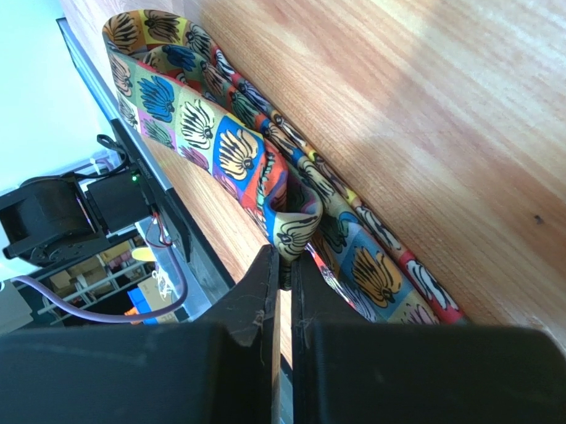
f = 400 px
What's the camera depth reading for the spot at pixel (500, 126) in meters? 0.075
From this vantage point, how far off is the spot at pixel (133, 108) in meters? 0.167
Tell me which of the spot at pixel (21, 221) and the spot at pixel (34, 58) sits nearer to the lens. spot at pixel (21, 221)
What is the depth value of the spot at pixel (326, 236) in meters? 0.135
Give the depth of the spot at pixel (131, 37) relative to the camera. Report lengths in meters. 0.166
